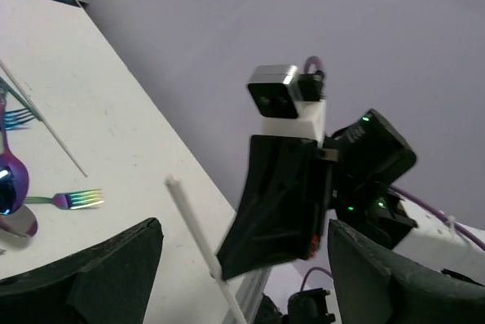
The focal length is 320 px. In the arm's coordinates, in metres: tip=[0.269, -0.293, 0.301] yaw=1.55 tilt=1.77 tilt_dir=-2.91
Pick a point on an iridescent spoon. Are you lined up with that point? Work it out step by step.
Iridescent spoon: pixel (13, 171)
Going straight down, the gripper lands: below the picture
Gap right in the picture ≈ -0.111 m
Gap up in the picture ≈ 0.190 m
Picture right, in the arm's axes = (cos(yaw), sin(yaw)) = (cos(1.55), sin(1.55)) = (0.021, 1.000)
Picture up, in the arm's axes = (-sin(yaw), cos(yaw)) = (-1.000, 0.021)
Move = gap right × picture right + gap up × picture up = -0.111 × (0.021, 1.000) + 0.190 × (-1.000, 0.021) = (-0.192, -0.107) m
Goal = tip + move = (0.269, -0.293) + (-0.192, -0.107) = (0.077, -0.400) m
Length of the move = √((-0.192)² + (-0.107)²) = 0.220 m
Lined up (within 0.02 m)? 0.220 ≥ 0.02, so no
